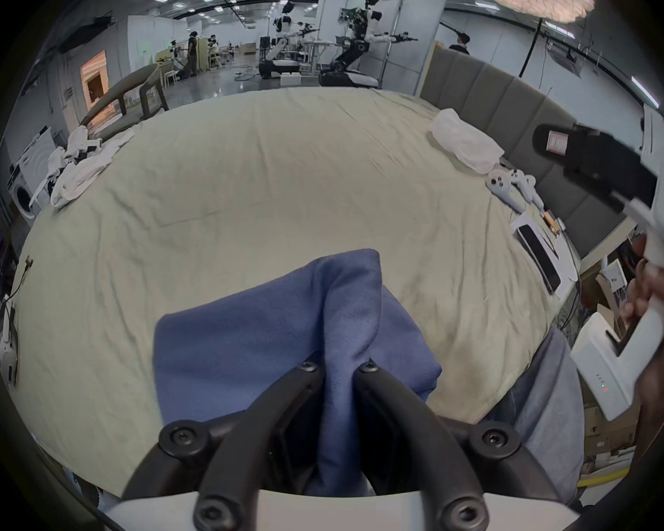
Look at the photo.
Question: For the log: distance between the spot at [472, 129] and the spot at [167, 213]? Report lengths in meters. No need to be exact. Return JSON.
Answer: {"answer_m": 0.81}

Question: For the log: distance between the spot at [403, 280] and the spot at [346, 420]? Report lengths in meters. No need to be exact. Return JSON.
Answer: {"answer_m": 0.19}

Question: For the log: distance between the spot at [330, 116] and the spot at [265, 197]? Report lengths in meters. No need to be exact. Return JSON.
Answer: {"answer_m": 0.38}

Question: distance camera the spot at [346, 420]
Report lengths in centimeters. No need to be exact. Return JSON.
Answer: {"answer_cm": 8}

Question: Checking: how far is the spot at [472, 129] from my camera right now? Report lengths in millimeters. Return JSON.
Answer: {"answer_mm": 466}

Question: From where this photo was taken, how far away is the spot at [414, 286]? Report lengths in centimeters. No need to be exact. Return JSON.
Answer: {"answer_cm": 24}

